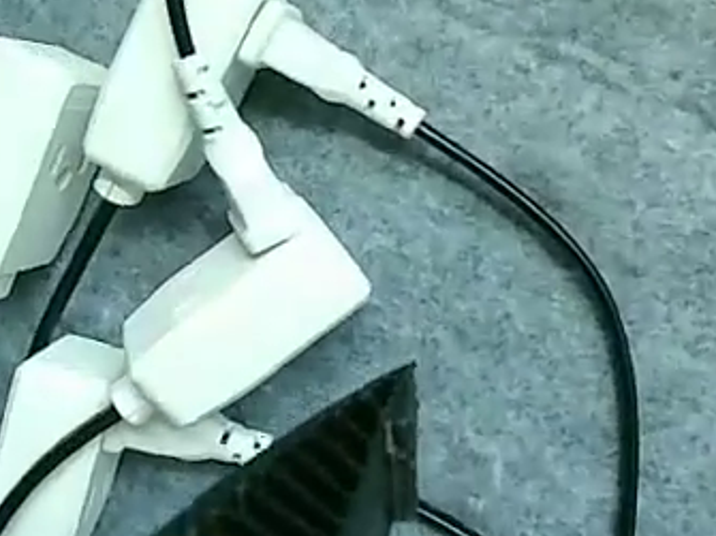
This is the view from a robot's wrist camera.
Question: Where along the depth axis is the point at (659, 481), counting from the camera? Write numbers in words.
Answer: twenty-one centimetres

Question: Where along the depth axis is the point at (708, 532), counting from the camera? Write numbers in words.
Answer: twenty-one centimetres

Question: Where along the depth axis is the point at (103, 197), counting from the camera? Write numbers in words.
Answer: twenty-two centimetres

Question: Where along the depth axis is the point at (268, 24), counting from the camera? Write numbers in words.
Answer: nineteen centimetres

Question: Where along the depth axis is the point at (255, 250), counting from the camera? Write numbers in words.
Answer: nineteen centimetres

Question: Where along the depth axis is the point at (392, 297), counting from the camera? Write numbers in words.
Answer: twenty-two centimetres

